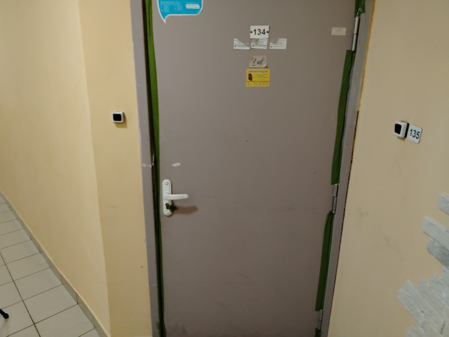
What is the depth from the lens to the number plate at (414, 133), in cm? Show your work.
Opposite edges: (416, 126), (412, 141)
Physical size across the line of sight ≈ 5.3 cm
Size in pixels = sqrt((416 - 412)^2 + (141 - 126)^2) = 16 px
Focal length ≈ 310 px
Depth = focal length * physical size / size in pixels = 310 * 5.3 / 16 = 102.7 cm
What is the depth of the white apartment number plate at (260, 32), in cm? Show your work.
Opposite edges: (249, 30), (269, 30)
Physical size across the line of sight ≈ 8.3 cm
Size in pixels = 269 - 249 = 20 px
Depth = focal length * physical size / size in pixels = 310 * 8.3 / 20 = 128.7 cm
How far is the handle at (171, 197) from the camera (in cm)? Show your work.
Opposite edges: (167, 179), (167, 216)
Physical size across the line of sight ≈ 17.4 cm
Size in pixels = 216 - 179 = 37 px
Depth = focal length * physical size / size in pixels = 310 * 17.4 / 37 = 145.8 cm
